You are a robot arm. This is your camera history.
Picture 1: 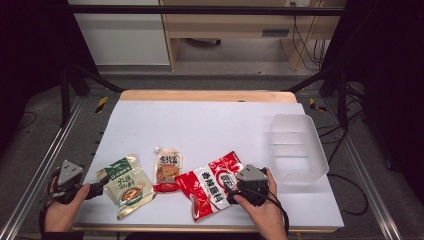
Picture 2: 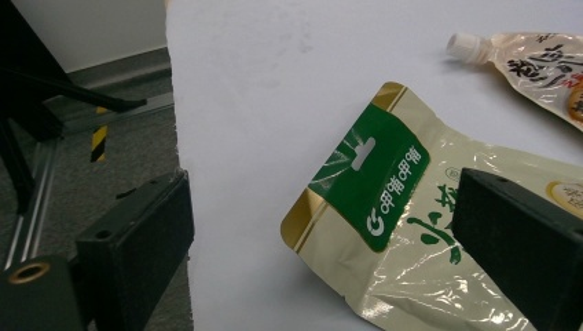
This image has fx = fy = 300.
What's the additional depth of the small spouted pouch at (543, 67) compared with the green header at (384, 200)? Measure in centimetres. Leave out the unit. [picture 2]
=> 5.1
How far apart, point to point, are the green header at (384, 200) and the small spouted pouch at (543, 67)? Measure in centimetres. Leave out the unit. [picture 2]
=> 16.1
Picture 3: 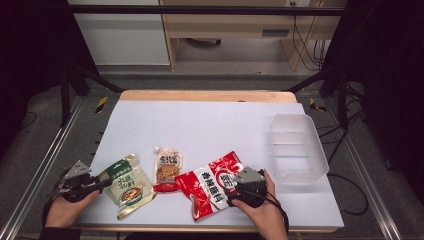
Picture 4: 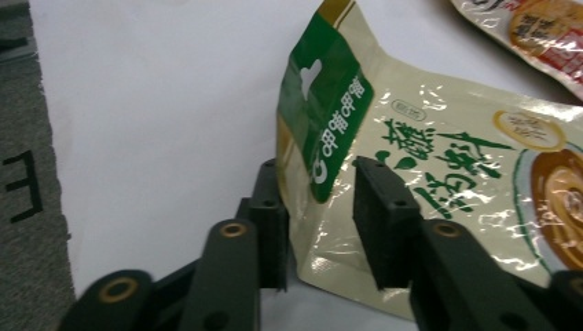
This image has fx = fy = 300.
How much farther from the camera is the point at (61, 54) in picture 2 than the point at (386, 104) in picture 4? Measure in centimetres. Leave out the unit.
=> 107.6
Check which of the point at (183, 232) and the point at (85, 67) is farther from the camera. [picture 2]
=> point at (85, 67)
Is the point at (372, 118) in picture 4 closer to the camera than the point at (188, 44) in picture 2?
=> yes
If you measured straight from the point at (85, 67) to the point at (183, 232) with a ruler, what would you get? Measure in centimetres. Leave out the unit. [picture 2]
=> 155.6
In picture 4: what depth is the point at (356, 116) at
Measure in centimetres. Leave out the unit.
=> 13.9
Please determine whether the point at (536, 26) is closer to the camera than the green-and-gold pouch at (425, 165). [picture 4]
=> no
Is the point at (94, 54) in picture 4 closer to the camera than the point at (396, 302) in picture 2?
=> no
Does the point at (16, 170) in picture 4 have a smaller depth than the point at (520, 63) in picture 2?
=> no
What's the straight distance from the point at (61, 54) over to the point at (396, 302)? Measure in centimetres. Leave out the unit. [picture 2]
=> 157.2
